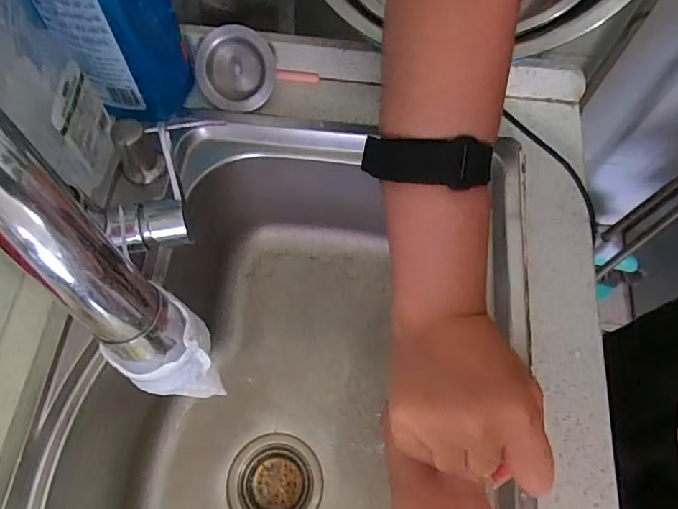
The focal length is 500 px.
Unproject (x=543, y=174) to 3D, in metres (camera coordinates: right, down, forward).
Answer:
(0.213, -0.083, 0.517)

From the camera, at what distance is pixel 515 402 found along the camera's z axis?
0.815 feet

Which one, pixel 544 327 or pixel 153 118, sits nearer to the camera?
pixel 544 327

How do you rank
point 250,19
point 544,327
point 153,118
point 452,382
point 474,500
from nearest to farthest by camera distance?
1. point 452,382
2. point 474,500
3. point 544,327
4. point 153,118
5. point 250,19

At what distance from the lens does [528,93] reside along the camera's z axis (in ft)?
1.804

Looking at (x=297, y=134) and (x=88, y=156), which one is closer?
(x=88, y=156)

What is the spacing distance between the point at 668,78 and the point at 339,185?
0.711 meters

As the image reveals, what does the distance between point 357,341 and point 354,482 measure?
0.164 meters

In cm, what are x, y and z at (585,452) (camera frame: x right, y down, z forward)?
(20.4, 16.3, 41.0)

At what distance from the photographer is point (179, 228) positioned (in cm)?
41.2

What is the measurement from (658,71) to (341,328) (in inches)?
29.24

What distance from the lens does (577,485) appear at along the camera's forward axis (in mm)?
401

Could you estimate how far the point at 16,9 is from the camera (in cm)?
41.4

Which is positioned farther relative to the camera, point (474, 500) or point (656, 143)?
point (656, 143)

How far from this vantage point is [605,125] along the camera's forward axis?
1.010m

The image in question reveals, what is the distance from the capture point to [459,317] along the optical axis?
11.17 inches

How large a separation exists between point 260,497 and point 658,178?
3.511 feet

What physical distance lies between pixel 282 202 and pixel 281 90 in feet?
0.426

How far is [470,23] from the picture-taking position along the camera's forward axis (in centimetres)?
24.5

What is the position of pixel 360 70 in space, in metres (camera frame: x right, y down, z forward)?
(0.023, -0.202, 0.545)

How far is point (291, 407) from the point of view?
0.599 m

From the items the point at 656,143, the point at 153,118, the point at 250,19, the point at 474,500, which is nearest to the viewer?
the point at 474,500
